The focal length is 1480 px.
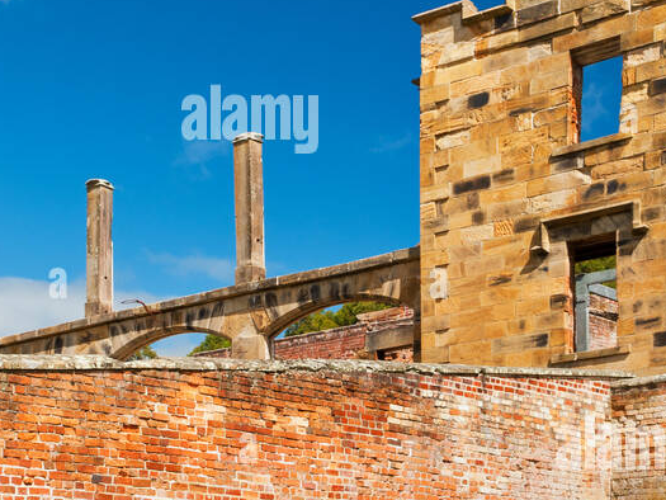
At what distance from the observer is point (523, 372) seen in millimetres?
16997

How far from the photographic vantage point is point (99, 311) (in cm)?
3047

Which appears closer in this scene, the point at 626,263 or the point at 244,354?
the point at 626,263

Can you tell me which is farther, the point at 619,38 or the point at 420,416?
the point at 619,38

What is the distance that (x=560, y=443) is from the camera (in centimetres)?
1750

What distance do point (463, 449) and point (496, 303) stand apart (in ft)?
21.1

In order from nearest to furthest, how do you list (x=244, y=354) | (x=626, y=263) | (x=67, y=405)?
1. (x=67, y=405)
2. (x=626, y=263)
3. (x=244, y=354)

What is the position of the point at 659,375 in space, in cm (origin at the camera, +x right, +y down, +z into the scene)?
(393, 150, 1828)

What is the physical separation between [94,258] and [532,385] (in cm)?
1565

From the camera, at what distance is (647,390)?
18.3 metres

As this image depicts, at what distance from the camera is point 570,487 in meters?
17.6

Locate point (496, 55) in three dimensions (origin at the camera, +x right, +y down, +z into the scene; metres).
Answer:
(2.50, -2.98, 22.72)

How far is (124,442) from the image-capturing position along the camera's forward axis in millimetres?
12763

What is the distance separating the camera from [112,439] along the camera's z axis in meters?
12.7

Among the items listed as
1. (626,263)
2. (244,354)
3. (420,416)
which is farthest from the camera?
(244,354)

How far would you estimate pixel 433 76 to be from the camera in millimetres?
23397

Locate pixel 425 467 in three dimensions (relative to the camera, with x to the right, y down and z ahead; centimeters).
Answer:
(95, 223, 1546)

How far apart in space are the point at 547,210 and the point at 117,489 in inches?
417

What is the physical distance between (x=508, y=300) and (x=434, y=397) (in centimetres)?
657

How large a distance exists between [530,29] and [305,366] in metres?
9.70

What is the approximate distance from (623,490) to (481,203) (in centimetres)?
575

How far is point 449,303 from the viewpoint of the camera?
2273cm

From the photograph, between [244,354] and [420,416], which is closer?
[420,416]
